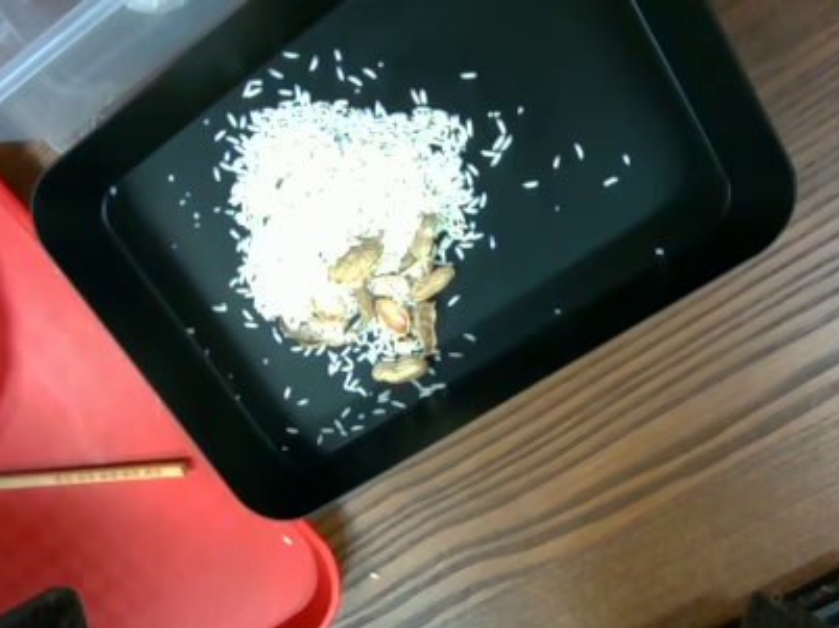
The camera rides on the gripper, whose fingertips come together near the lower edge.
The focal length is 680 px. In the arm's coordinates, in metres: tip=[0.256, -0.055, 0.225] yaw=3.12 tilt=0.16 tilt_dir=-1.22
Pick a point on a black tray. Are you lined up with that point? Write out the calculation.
Black tray: at (668, 147)
Where the gripper would land: (443, 311)
Offset right in the picture: about 0.096 m
Offset up in the picture: about 0.074 m
Picture right, in the arm's axes = (cos(yaw), sin(yaw)) = (cos(3.12), sin(3.12)) = (-1.000, 0.022)
Picture up, in the arm's axes = (-sin(yaw), cos(yaw)) = (-0.022, -1.000)
Move = offset right * picture right + offset up * picture up = 0.096 * (-1.000, 0.022) + 0.074 * (-0.022, -1.000) = (-0.098, -0.072) m
Target = tip + move = (0.256, -0.055) + (-0.098, -0.072) = (0.158, -0.127) m
Distance to move = sqrt((-0.098)^2 + (-0.072)^2) = 0.122 m
Lined up (within 0.02 m)? 0.122 >= 0.02, so no
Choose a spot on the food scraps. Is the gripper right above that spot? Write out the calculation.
Food scraps: at (355, 209)
Where the gripper would land: (443, 311)
Offset right in the picture: about -0.040 m
Offset up in the picture: about 0.047 m
Picture right, in the arm's axes = (cos(yaw), sin(yaw)) = (cos(3.12), sin(3.12)) = (-1.000, 0.022)
Picture up, in the arm's axes = (-sin(yaw), cos(yaw)) = (-0.022, -1.000)
Move = offset right * picture right + offset up * picture up = -0.040 * (-1.000, 0.022) + 0.047 * (-0.022, -1.000) = (0.039, -0.048) m
Target = tip + move = (0.256, -0.055) + (0.039, -0.048) = (0.295, -0.103) m
Distance to move = sqrt(0.039^2 + (-0.048)^2) = 0.062 m
Lined up (within 0.02 m)? 0.062 >= 0.02, so no
